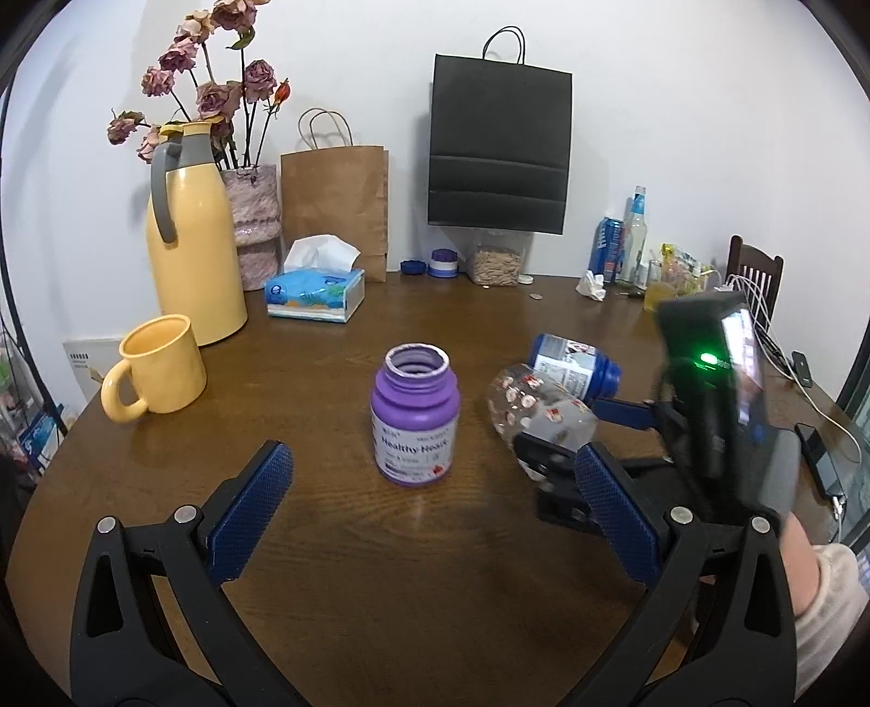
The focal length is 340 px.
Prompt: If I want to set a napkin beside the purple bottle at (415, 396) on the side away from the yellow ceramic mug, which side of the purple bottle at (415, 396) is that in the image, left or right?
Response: Right.

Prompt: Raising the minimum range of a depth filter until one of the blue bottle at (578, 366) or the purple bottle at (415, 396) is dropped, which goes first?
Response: The purple bottle.

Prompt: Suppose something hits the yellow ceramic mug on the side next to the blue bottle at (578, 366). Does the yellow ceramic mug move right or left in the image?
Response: Left.

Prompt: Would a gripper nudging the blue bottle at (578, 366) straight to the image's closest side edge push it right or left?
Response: Right.

